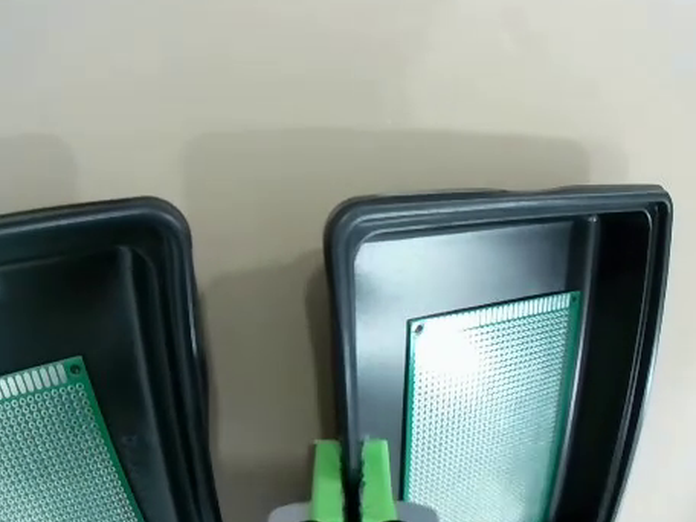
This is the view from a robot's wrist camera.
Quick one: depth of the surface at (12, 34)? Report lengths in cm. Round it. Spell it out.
eleven centimetres
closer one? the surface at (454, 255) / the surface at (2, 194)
the surface at (2, 194)
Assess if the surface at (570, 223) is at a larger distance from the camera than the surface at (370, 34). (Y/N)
Y
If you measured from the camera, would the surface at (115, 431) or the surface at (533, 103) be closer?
the surface at (115, 431)
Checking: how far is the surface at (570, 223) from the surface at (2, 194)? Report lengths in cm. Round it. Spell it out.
seventeen centimetres
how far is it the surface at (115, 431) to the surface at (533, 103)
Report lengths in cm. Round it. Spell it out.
seventeen centimetres
